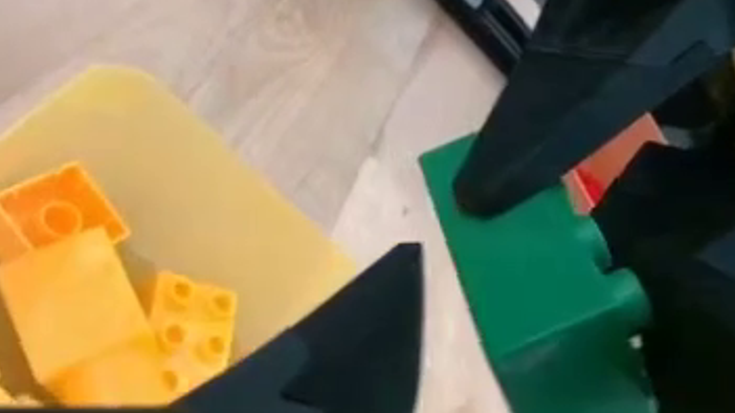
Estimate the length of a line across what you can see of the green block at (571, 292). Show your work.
Real size ≈ 2.2 cm
Opposite edges: (480, 332), (622, 270)
Size in the image = sqrt((622 - 480)^2 + (332 - 270)^2) = 155 px
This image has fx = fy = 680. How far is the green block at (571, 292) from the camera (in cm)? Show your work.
Depth = focal length * real size / size in the image = 680 * 2.2 / 155 = 9.7 cm
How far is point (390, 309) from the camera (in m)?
0.080
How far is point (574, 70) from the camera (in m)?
0.118
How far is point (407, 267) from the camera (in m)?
0.094
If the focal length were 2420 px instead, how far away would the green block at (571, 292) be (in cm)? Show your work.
Depth = focal length * real size / size in the image = 2420 * 2.2 / 155 = 34.3 cm
